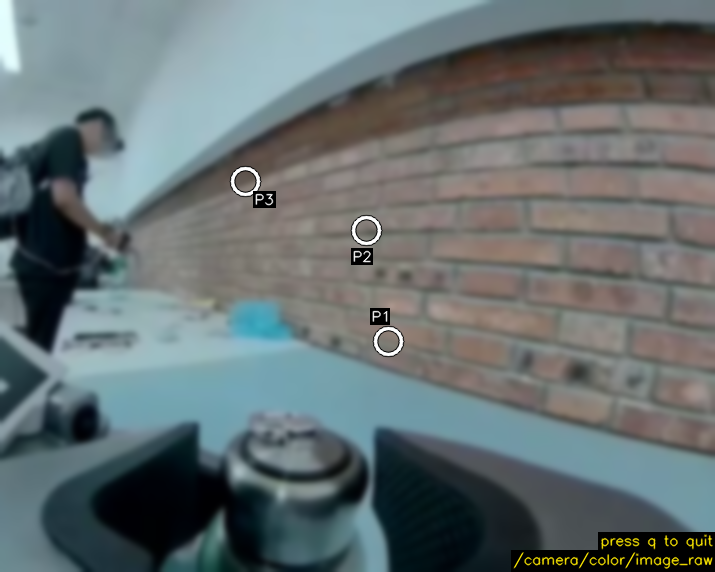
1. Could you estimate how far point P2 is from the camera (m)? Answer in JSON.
{"answer_m": 0.632}
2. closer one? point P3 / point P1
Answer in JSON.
{"answer": "point P1"}
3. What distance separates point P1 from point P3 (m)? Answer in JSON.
{"answer_m": 0.780}
